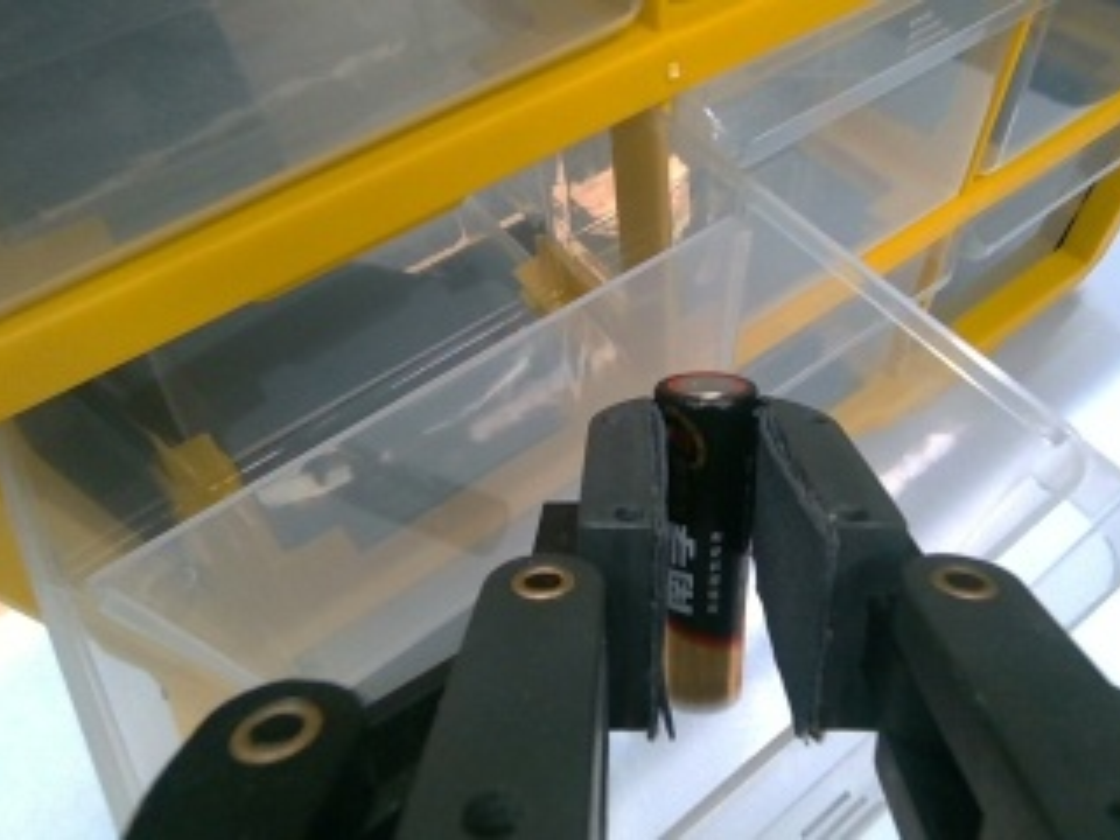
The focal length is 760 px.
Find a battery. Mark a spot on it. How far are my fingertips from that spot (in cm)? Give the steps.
Where the fingertips would meet: at (696, 463), depth ≈ 11.2 cm
Battery: at (705, 400), depth ≈ 10.3 cm
Forward = object depth - fingertip depth = 10.3 - 11.2 = -0.9 cm
Right of the fingertips ≈ 0.0 cm
Down from the fingertips ≈ -0.9 cm
Total distance = √(forward² + right² + down²) = √((-0.9)² + 0.0² + (-0.9)²) = 1.3 cm
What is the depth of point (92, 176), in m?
0.093
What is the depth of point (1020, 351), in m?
0.354
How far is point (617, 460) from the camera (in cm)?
9.1
